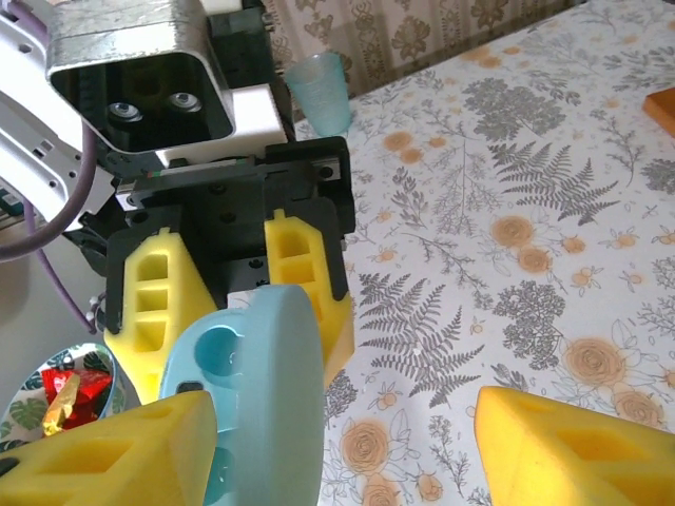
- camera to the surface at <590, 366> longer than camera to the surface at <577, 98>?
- no
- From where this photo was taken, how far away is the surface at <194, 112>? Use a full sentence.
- By my estimate, the surface at <194, 112> is 0.118 m from the camera.
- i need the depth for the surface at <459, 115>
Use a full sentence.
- The surface at <459, 115> lies at roughly 0.559 m from the camera.
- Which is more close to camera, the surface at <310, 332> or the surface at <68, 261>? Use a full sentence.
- Of the surface at <310, 332> and the surface at <68, 261>, the one in front from the camera's view is the surface at <310, 332>.
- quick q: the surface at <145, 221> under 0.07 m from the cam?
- no
